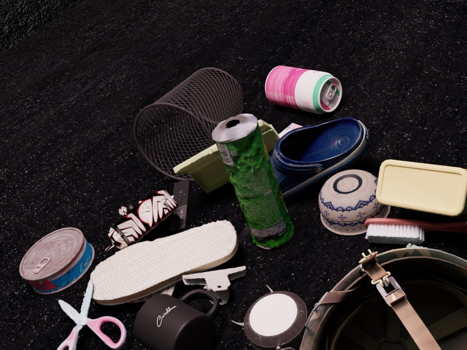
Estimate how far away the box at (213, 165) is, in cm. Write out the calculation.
Opposite edges: (192, 179), (276, 131)
Physical span across the line of sight ≈ 18.1 cm
Span in pixels = √((276 - 192)² + (179 - 131)²) = 97 px
Focal length ≈ 500 px
Depth = focal length · physical span / span in pixels = 500 · 18.1 / 97 = 93.3 cm
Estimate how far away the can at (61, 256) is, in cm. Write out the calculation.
Opposite edges: (22, 278), (82, 233)
Physical span across the line of sight ≈ 14.3 cm
Span in pixels = √((82 - 22)² + (278 - 233)²) = 75 px
Depth = focal length · physical span / span in pixels = 500 · 14.3 / 75 = 95.3 cm
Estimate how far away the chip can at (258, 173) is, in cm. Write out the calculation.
Opposite edges: (230, 116), (275, 247)
Physical span across the line of sight ≈ 21.6 cm
Span in pixels = √((275 - 230)² + (247 - 116)²) = 139 px
Depth = focal length · physical span / span in pixels = 500 · 21.6 / 139 = 77.7 cm
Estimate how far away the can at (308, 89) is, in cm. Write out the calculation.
Opposite edges: (264, 84), (341, 96)
Physical span across the line of sight ≈ 17.1 cm
Span in pixels = √((341 - 264)² + (96 - 84)²) = 78 px
Depth = focal length · physical span / span in pixels = 500 · 17.1 / 78 = 109.6 cm
